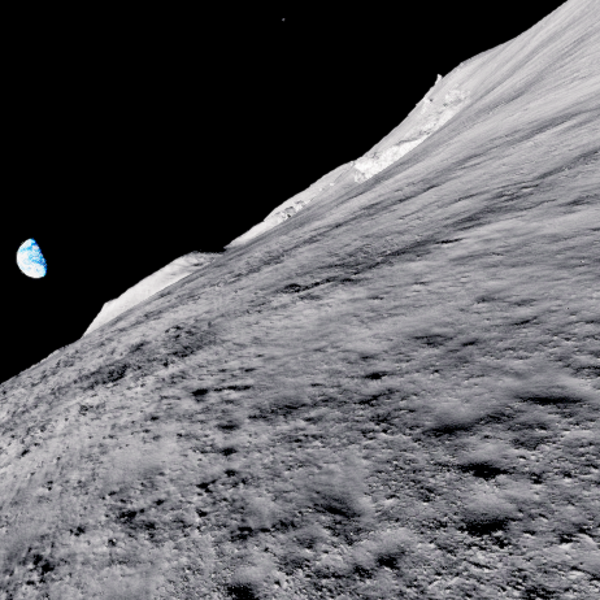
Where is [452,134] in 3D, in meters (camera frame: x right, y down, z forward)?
(18.59, -20.48, 54.04)

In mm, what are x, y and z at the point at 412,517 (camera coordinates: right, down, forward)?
(1639, 3251, 6366)

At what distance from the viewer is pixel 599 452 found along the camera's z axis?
625cm

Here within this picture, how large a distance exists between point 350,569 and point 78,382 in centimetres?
2938

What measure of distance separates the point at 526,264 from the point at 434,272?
327 cm

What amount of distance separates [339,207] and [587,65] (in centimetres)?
2624

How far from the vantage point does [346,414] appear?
9.57 metres

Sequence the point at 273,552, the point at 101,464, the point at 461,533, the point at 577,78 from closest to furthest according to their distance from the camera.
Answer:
the point at 461,533
the point at 273,552
the point at 101,464
the point at 577,78

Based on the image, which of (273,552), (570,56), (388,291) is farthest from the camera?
(570,56)

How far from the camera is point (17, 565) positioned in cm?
953

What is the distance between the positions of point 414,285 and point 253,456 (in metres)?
8.94

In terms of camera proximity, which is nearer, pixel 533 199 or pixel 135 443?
pixel 135 443

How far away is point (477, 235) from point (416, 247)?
2.89m

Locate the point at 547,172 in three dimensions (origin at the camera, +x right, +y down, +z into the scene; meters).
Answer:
(12.06, -6.29, 21.97)

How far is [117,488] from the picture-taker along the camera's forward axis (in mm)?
10813

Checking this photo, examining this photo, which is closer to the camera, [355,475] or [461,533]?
[461,533]

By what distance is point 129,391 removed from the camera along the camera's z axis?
63.6 feet

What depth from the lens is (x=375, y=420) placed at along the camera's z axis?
29.4ft

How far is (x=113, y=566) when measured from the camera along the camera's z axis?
7969mm

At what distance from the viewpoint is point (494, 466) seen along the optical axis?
263 inches

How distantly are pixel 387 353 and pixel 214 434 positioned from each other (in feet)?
17.1

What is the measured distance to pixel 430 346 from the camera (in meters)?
10.9

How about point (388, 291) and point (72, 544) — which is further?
point (388, 291)
